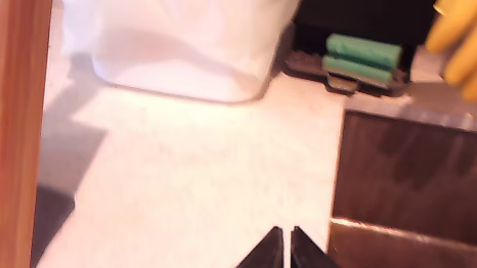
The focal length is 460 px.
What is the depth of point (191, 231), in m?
0.379
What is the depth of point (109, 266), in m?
0.339
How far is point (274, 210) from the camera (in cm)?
41.4
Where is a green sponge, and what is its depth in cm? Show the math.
Location: (378, 54)
Edges: (327, 44), (398, 59)
Size in the image = sqrt((398 - 327)^2 + (59 - 44)^2) = 73 px
Physical size ≈ 9.7 cm
Distance = focal length * physical size / size in the image = 460 * 9.7 / 73 = 61.1 cm
